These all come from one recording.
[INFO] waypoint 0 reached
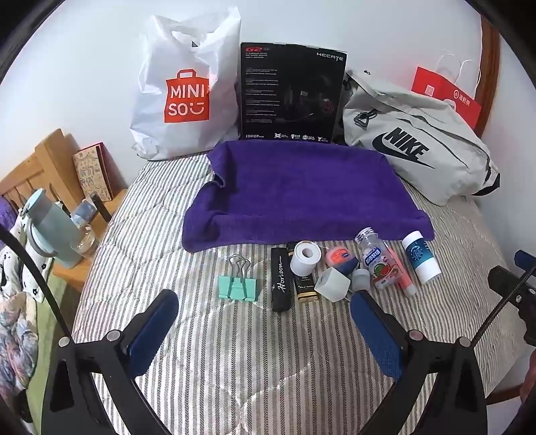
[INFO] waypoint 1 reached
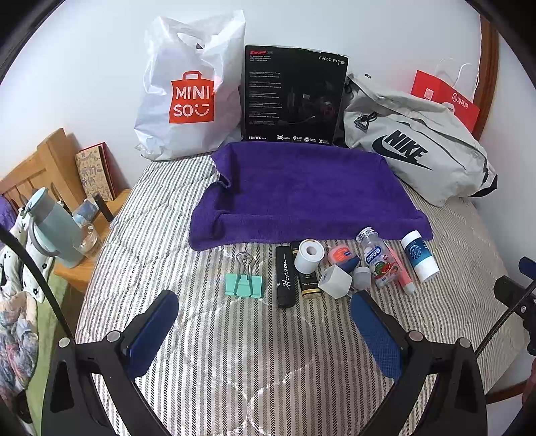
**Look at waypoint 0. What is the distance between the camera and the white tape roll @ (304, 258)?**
about 21 centimetres

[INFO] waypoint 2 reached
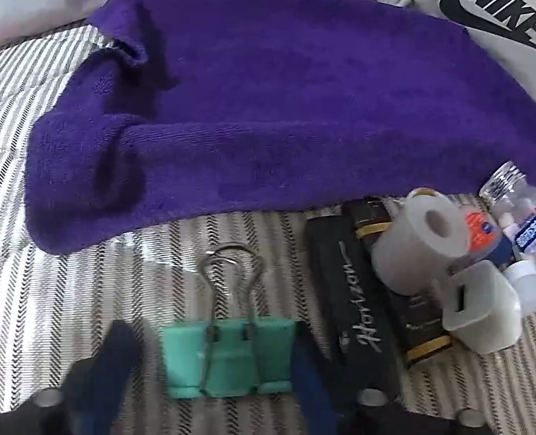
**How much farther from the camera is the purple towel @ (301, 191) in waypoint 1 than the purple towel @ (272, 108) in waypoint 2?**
14 centimetres

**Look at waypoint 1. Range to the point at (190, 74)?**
about 26 centimetres

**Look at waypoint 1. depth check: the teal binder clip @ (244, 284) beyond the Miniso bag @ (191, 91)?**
no

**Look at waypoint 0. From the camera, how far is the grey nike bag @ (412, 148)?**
about 31 centimetres

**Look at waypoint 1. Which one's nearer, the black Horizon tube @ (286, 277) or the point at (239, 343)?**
the point at (239, 343)

